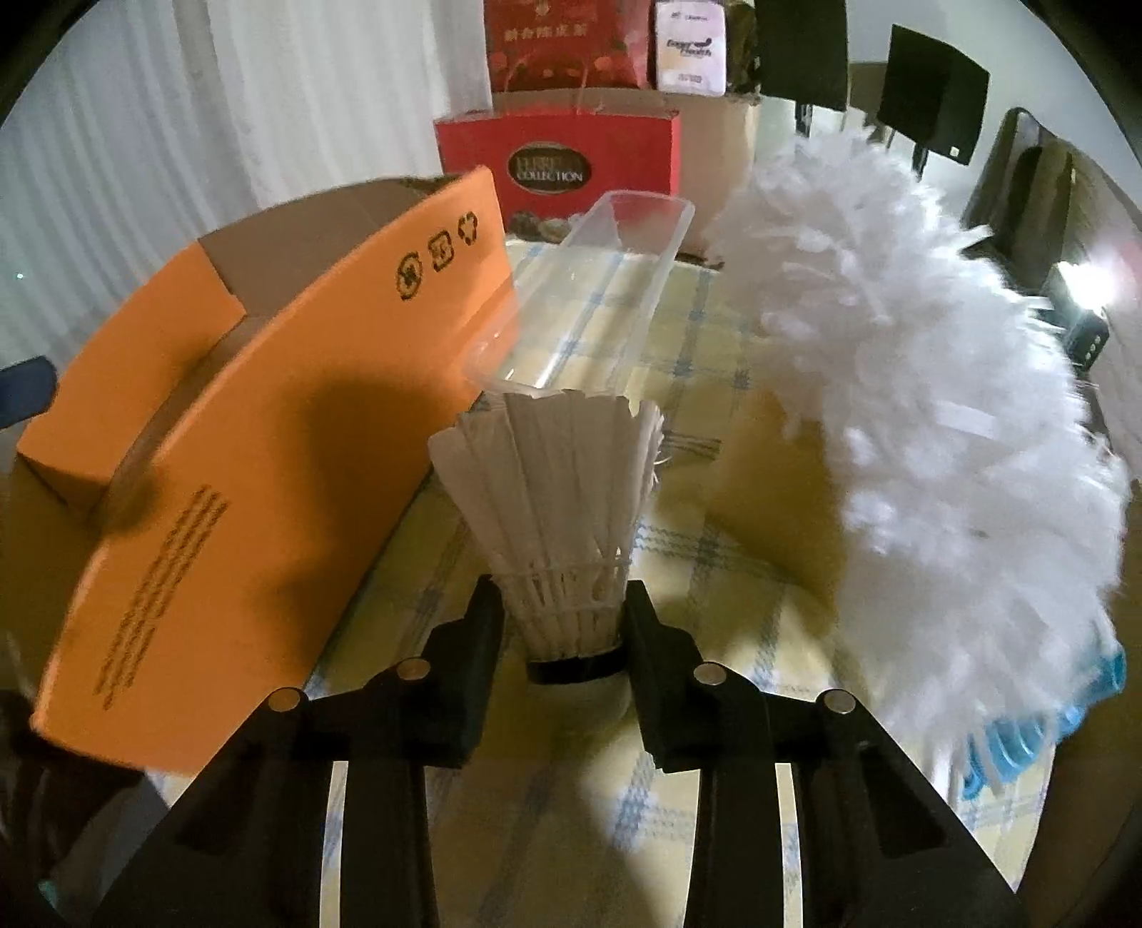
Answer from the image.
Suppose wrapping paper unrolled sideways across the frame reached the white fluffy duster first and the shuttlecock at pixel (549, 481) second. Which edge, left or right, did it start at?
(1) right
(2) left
(1)

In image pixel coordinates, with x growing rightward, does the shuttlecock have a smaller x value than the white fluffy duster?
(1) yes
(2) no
(1)

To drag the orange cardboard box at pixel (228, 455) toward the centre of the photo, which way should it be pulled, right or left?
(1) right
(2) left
(1)

